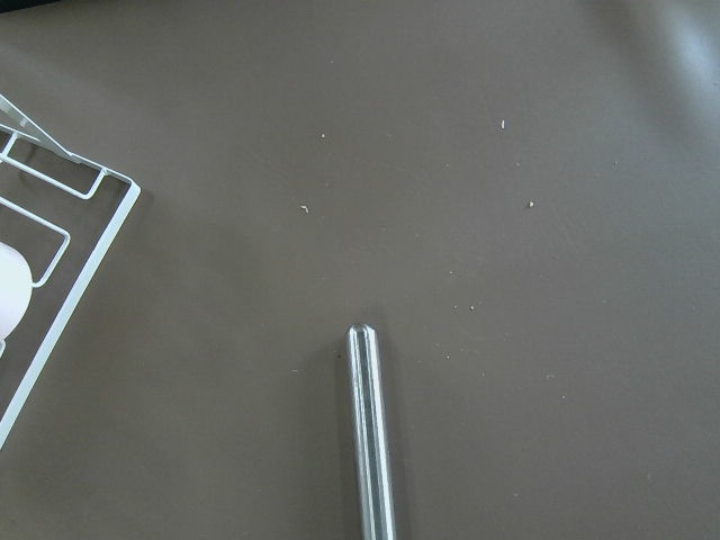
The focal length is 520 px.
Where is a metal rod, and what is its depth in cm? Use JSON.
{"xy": [363, 354], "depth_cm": 37.4}
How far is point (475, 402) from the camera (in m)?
0.38
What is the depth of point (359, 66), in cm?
43.7
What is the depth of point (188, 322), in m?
0.38
